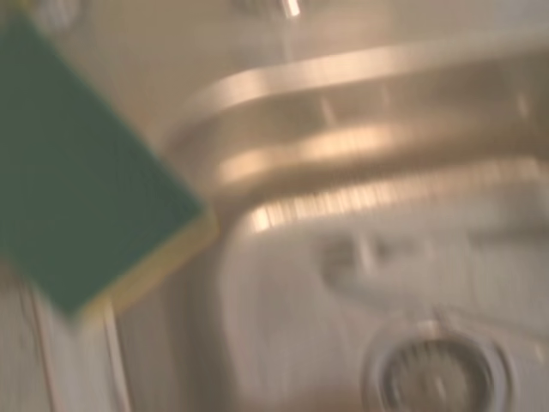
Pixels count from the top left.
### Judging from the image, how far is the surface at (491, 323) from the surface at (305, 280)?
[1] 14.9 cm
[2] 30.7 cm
1

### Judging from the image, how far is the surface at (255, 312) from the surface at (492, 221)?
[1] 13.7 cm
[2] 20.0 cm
2

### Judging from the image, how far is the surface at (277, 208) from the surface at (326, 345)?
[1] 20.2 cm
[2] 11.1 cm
2

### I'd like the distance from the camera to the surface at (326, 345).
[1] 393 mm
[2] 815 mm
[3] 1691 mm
1

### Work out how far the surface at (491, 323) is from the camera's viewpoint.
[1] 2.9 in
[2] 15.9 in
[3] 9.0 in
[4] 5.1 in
2

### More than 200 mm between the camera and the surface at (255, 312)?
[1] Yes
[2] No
1

